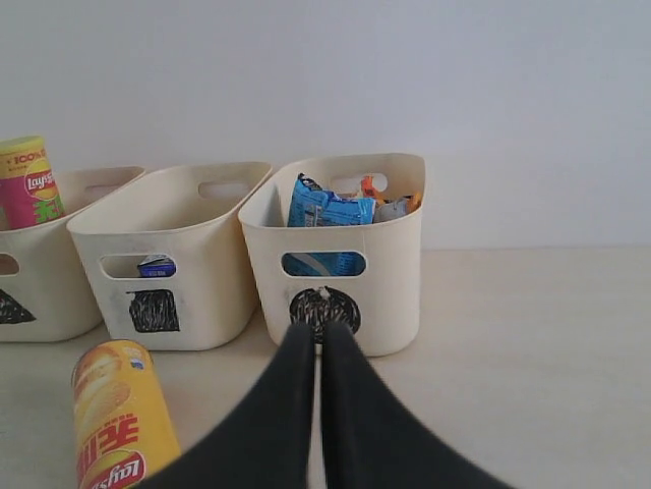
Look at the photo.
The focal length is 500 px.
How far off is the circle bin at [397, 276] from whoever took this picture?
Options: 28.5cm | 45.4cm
45.4cm
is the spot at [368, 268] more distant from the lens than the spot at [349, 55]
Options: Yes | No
No
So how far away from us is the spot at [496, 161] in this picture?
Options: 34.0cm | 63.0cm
63.0cm
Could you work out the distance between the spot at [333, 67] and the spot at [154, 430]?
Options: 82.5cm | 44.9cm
44.9cm
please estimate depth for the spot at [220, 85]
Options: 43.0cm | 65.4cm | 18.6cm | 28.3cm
65.4cm
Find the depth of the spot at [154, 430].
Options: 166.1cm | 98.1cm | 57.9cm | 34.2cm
34.2cm
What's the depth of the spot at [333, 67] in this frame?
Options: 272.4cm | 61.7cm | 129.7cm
61.7cm
